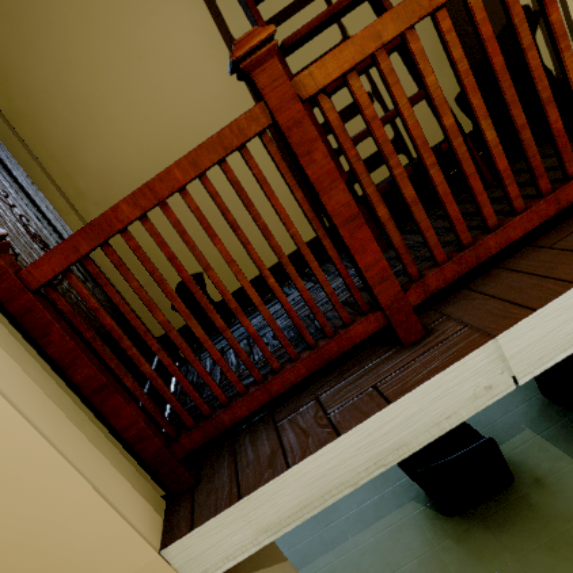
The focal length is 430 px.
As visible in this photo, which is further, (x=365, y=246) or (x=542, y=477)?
(x=542, y=477)

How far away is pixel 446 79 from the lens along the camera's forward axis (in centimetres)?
327

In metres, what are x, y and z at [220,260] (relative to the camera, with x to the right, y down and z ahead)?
(-0.49, -0.17, 3.19)

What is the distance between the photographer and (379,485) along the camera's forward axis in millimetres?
5082

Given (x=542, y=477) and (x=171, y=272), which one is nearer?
(x=171, y=272)

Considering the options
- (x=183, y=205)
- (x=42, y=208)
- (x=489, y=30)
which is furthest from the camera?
(x=183, y=205)

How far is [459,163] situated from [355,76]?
439 mm

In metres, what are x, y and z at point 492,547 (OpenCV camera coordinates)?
(1.85, 2.37, 3.74)

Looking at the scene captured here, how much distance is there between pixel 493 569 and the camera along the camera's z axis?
3.56 metres

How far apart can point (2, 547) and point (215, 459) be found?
724 mm

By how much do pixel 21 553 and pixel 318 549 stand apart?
4.33m

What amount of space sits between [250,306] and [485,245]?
1999 mm

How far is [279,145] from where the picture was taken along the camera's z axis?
10.3 feet

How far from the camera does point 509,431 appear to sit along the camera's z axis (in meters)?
4.82

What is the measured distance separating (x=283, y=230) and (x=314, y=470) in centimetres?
216

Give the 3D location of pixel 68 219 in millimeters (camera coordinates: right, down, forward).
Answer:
(-1434, -422, 2851)

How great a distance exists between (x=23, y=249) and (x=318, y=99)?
1.60 meters

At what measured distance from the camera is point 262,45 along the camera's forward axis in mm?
1312

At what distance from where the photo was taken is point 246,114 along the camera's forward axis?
1351mm

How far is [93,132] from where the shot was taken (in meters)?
2.91

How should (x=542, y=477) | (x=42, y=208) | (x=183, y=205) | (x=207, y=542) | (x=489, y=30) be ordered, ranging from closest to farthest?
1. (x=207, y=542)
2. (x=489, y=30)
3. (x=42, y=208)
4. (x=183, y=205)
5. (x=542, y=477)

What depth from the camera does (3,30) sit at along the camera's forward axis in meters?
2.74

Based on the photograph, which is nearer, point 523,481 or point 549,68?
point 549,68
